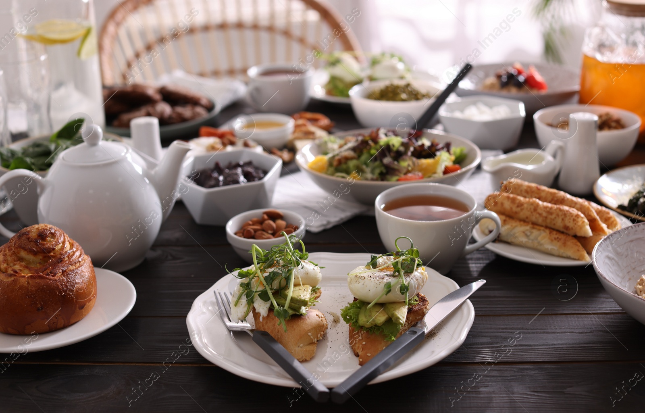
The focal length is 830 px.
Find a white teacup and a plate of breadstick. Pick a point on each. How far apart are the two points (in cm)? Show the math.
White teacup: pixel (433, 233), depth: about 81.4 cm
Plate of breadstick: pixel (546, 225), depth: about 86.6 cm
Difference across the image: about 12.6 cm
Depth difference = 86.6 - 81.4 = 5.2 cm
Straight-line distance = sqrt(difference across the image^2 + depth difference^2) = sqrt(12.6^2 + 5.2^2) = 13.6 cm
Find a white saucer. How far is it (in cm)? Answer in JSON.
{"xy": [337, 335], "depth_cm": 74.2}
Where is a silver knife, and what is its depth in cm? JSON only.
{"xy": [404, 343], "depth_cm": 69.3}
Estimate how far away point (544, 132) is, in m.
1.11
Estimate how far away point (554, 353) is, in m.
0.73
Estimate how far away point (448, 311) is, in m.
0.73
